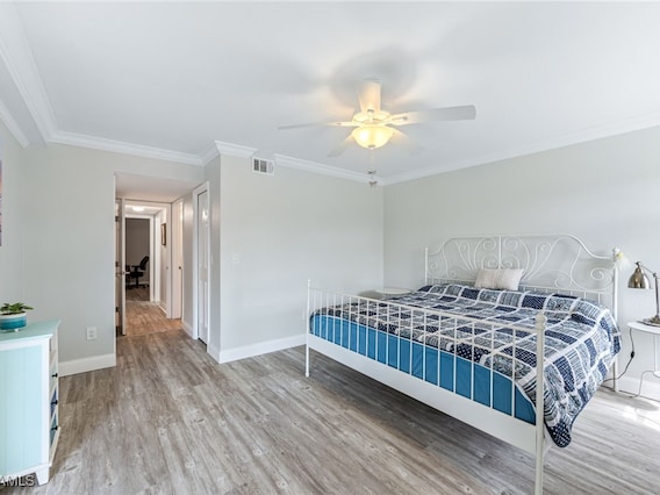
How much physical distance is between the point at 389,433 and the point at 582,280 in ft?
8.34

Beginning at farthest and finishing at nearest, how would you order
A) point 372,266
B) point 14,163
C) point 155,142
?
point 372,266 → point 155,142 → point 14,163

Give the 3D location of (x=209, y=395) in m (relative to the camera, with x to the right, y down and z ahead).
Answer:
(-1.09, 1.34, 2.77)

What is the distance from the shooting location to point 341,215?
184 inches

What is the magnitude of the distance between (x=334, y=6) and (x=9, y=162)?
9.49 ft

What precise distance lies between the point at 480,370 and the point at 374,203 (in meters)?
3.63

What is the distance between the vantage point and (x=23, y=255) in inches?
115

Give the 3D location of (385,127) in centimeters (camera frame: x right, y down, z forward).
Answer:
(39, -86, 219)

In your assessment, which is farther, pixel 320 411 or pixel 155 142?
pixel 155 142

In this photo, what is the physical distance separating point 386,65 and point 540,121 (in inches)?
70.8

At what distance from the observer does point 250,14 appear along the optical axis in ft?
5.08

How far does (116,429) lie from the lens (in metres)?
2.25

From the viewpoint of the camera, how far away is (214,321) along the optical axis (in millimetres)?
3676

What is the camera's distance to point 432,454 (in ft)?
6.55

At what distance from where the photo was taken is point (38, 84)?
84.7 inches

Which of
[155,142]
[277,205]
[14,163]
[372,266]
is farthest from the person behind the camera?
[372,266]

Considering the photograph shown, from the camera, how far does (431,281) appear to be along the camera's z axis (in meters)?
4.43

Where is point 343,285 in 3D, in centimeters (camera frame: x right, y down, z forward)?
(20, 58, 470)

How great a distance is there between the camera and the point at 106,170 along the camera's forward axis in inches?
132

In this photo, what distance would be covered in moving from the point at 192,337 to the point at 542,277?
4562mm

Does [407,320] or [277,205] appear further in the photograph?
[277,205]

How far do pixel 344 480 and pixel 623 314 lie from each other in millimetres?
2976
